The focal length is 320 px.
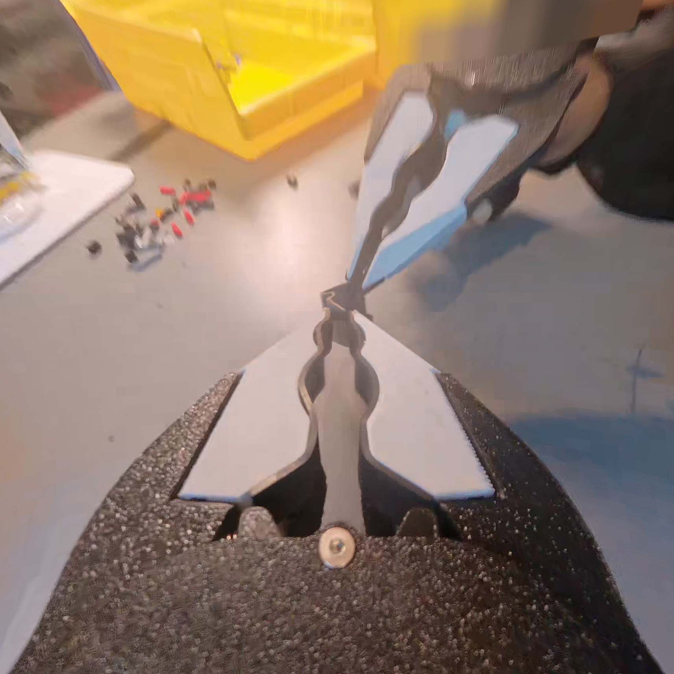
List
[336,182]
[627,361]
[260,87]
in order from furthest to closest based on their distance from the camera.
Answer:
[260,87]
[336,182]
[627,361]

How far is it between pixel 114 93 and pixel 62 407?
51.2 cm

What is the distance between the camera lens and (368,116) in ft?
1.255

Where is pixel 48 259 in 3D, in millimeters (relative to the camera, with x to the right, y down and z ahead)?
(-245, -65, 281)

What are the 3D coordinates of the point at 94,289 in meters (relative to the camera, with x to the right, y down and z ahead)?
(-0.189, -0.036, 0.256)

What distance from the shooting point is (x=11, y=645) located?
136 millimetres

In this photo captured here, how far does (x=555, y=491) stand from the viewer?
0.062 metres

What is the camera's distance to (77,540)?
0.509ft

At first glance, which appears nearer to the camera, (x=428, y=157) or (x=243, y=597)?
(x=243, y=597)

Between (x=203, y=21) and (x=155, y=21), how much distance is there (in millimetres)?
68

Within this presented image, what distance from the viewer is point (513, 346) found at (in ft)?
0.638

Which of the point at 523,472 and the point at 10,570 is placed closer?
the point at 523,472

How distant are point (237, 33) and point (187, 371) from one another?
0.544m

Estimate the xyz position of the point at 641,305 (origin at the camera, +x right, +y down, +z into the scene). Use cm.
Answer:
(20.1, -2.1, 20.2)

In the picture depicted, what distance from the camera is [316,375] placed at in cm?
10.4

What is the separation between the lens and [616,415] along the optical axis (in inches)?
6.50

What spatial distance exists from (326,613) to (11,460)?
23.2 centimetres

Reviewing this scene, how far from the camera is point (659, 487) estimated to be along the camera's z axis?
144 mm

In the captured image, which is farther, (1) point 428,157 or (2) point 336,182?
(2) point 336,182

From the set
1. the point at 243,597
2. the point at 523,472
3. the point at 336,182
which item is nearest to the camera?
the point at 243,597

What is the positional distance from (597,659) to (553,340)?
7.47 inches

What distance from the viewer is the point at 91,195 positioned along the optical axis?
0.328 meters

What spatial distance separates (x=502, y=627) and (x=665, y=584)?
0.156m
